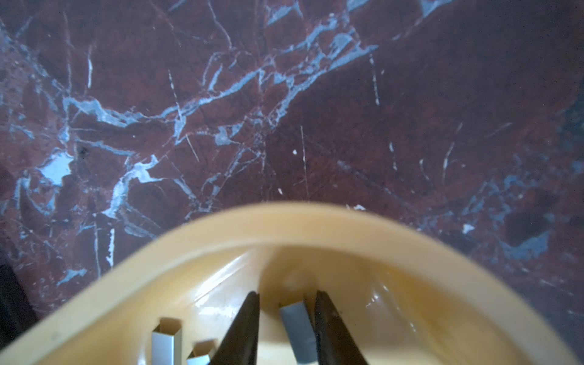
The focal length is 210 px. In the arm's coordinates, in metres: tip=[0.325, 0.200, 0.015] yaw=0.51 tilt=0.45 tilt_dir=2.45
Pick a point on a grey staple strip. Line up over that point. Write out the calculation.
Grey staple strip: pixel (298, 331)
Going straight down, the gripper lands at: (283, 296)
Offset right in the image: about 0.006 m
Offset up in the image: about -0.015 m
Image right, in the arm's axes = (cos(yaw), sin(yaw)) = (cos(0.51), sin(0.51)) = (0.873, 0.488)
Image up, in the arm's axes = (-sin(yaw), cos(yaw)) = (-0.488, 0.873)
Move = offset right * image right + offset up * image up = 0.006 * (0.873, 0.488) + (-0.015) * (-0.488, 0.873) = (0.013, -0.010) m
New position = tip + move = (0.325, 0.200) + (0.013, -0.010) = (0.338, 0.190) m
Length of the move = sqrt(0.013^2 + (-0.010)^2) = 0.016 m
Lined up to begin with (within 0.02 m)? 0.016 < 0.02, so yes
